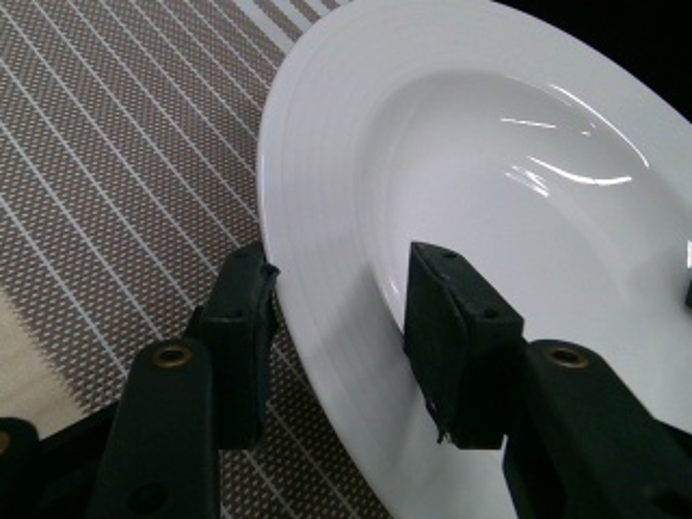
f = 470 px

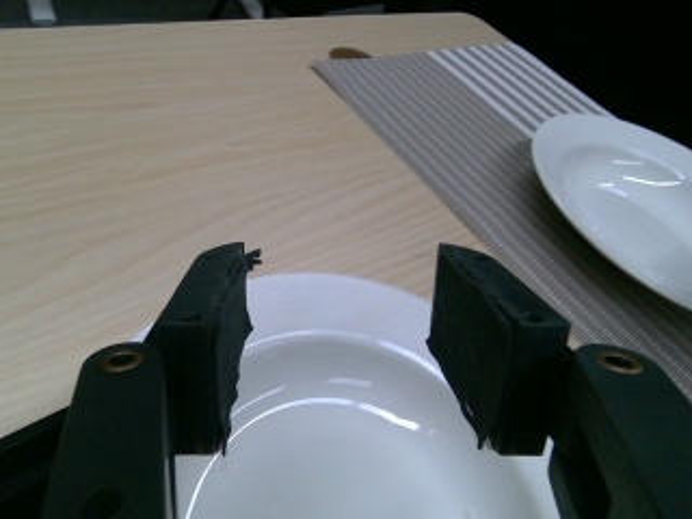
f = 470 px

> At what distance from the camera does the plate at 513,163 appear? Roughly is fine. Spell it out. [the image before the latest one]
one hundred ninety-six millimetres
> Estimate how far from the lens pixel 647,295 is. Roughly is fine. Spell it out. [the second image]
three hundred fifty millimetres
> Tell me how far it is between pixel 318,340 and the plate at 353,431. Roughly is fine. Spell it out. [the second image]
forty-three millimetres
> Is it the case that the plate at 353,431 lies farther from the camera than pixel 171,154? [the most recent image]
no
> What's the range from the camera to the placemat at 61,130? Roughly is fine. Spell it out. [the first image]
one hundred forty-six millimetres
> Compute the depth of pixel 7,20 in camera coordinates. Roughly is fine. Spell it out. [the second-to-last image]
one hundred sixty-one millimetres
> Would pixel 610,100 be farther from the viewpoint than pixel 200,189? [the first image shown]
yes
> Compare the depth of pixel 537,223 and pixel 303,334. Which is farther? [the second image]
pixel 537,223
